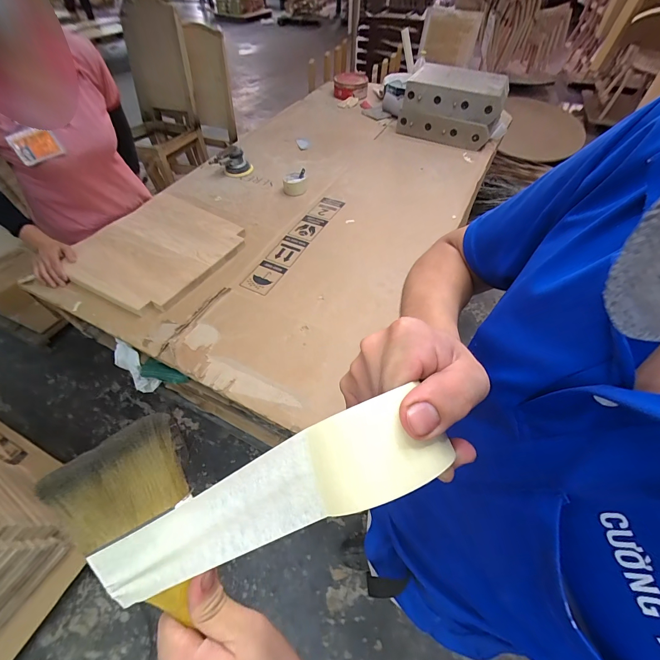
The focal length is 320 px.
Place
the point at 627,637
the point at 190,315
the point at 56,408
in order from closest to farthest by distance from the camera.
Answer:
1. the point at 627,637
2. the point at 190,315
3. the point at 56,408

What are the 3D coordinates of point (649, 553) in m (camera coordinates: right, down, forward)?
(0.145, 0.101, 0.143)

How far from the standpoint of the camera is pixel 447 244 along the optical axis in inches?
16.13

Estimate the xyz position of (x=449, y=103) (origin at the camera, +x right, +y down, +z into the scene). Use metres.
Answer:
(0.482, -0.912, 1.271)

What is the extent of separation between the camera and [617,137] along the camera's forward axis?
227 millimetres

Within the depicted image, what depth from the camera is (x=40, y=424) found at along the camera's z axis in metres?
1.445

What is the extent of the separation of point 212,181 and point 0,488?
1.275 meters

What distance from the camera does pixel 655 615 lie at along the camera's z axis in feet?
0.457

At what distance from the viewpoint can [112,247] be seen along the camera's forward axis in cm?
95.6

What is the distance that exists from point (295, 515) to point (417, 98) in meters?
1.607

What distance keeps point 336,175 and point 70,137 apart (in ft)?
2.683

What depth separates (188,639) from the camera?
204 millimetres

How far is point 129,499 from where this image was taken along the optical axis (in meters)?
0.212

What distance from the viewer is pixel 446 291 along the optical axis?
0.329 meters

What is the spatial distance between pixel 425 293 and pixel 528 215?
0.114 meters

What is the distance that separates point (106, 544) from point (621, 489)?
0.314 meters

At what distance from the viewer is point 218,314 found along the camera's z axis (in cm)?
82.0

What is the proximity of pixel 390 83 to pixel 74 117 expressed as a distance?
1429 millimetres

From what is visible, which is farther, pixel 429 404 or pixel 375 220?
pixel 375 220

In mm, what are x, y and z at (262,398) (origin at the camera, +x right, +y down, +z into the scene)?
(-145, 147, 681)

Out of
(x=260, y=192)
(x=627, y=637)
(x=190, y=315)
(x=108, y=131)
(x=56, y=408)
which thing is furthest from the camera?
(x=56, y=408)

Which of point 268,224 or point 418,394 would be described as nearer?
point 418,394

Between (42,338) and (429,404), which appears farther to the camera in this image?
(42,338)
